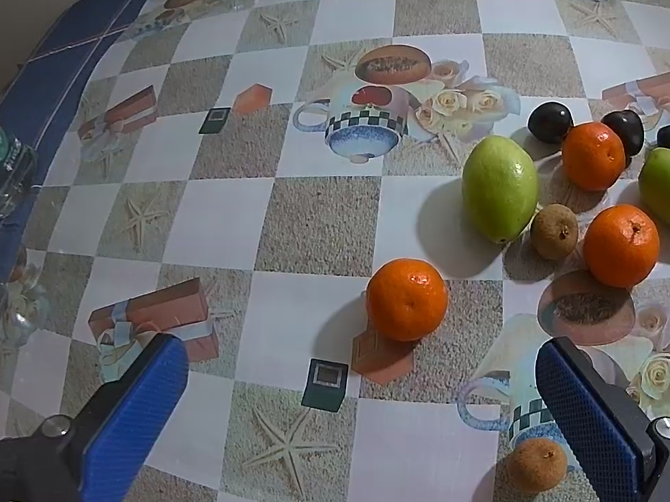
Hit the kiwi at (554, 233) from its right side, as seen in the image: would it move toward the picture's middle?
yes

Scanning the image from right to left, is the kiwi passed before the orange at (406, 292)?
yes

Which image direction, left or right, takes a centred tool toward the green fruit at (500, 175)?
right

Moving the green fruit at (500, 175) away from the photo's centre by pushing: which side is the pusher on, right or left?
left

